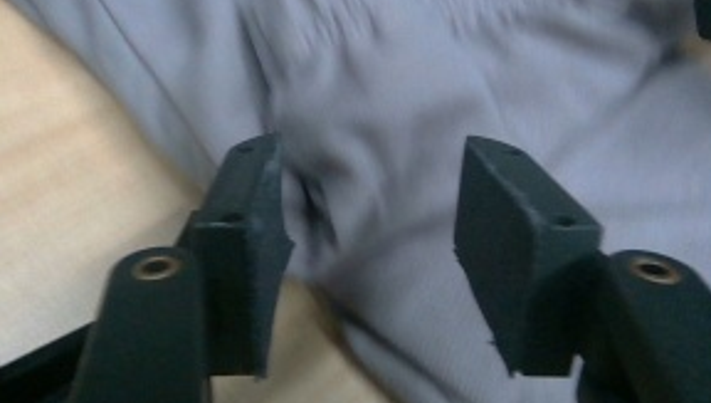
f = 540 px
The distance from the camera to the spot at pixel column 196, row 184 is 0.148 m.
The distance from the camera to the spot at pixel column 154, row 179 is 0.150 m.
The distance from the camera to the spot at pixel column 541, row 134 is 0.182 m.
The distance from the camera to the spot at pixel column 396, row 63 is 0.176 m.
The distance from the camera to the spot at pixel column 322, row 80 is 0.167 m.
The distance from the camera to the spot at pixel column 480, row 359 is 0.129 m.
